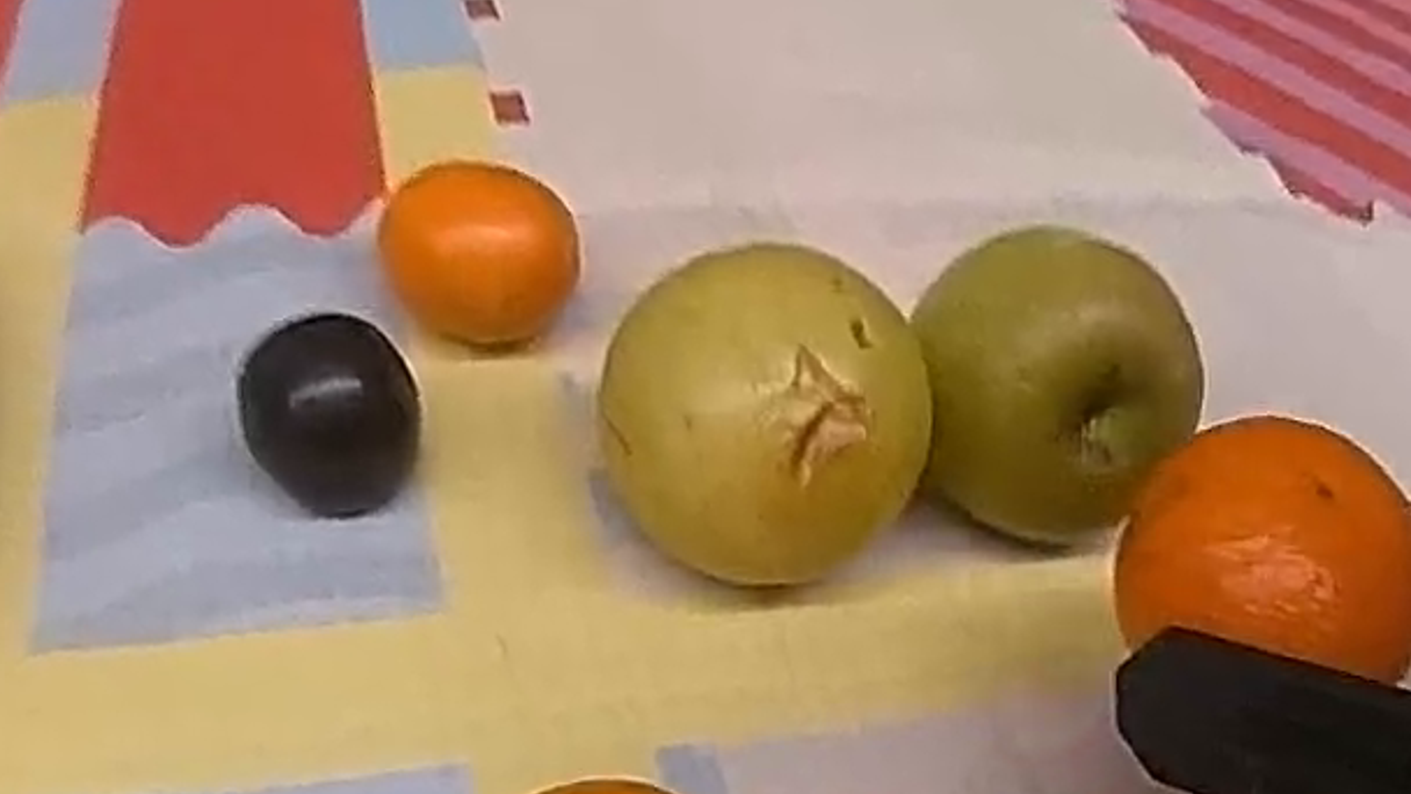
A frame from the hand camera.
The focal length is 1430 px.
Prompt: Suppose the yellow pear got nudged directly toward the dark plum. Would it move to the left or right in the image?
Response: Left.

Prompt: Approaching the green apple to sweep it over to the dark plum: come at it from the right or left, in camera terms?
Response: Right.

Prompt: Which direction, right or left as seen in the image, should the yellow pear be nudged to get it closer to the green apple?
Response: Right.

